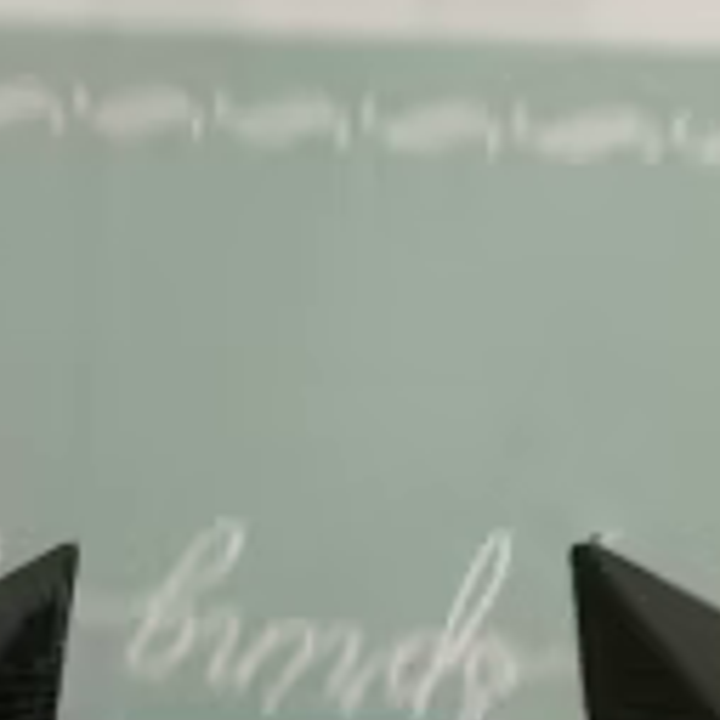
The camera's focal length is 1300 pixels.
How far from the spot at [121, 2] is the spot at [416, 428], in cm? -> About 12.1 centimeters, straight-line.
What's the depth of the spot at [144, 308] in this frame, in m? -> Somewhere near 0.308 meters.
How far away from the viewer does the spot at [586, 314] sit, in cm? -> That's 29.4 centimeters.
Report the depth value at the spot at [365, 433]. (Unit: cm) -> It's roughly 30.3 centimeters from the lens.
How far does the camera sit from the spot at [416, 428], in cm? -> That's 30.2 centimeters.
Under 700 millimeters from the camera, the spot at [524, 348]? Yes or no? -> yes
